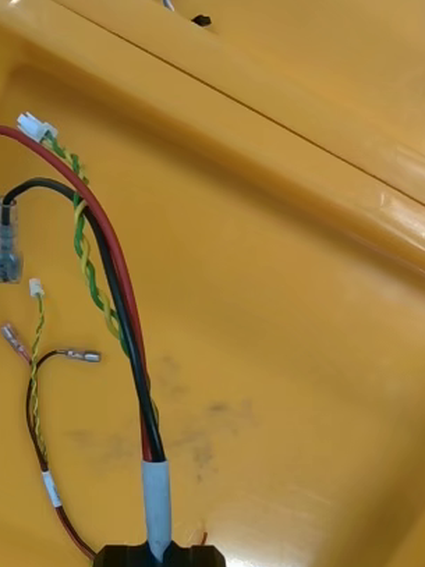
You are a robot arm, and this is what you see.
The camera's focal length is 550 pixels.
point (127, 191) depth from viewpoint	25.7 centimeters.
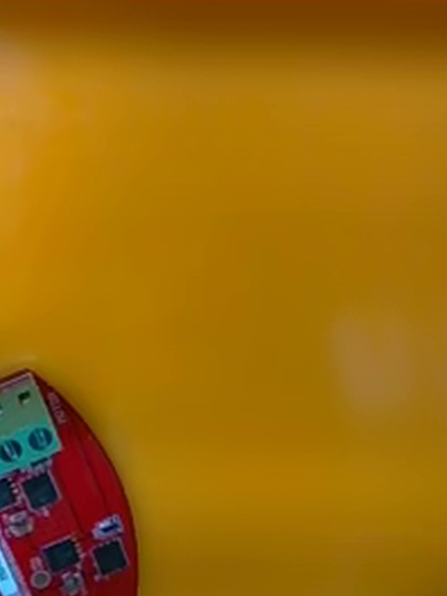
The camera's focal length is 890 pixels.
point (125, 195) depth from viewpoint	14.2 centimeters.
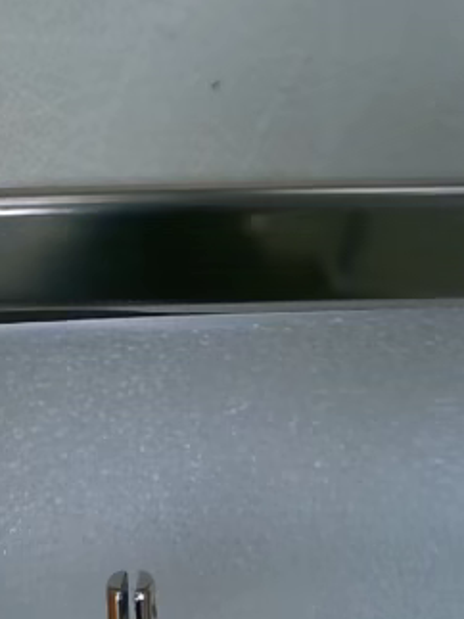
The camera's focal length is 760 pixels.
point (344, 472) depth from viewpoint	12.0 centimeters.
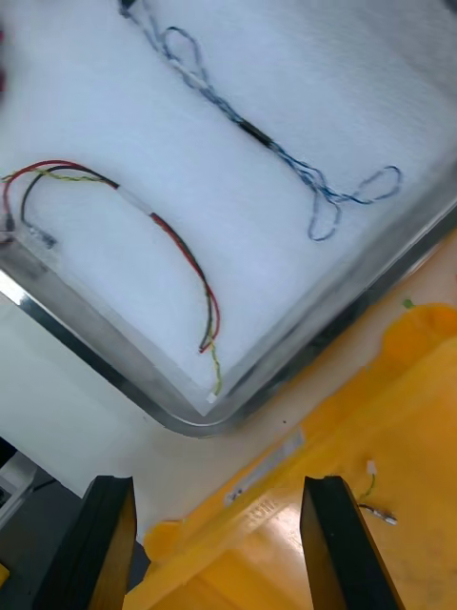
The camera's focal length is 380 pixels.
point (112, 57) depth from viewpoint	20.3 centimeters.
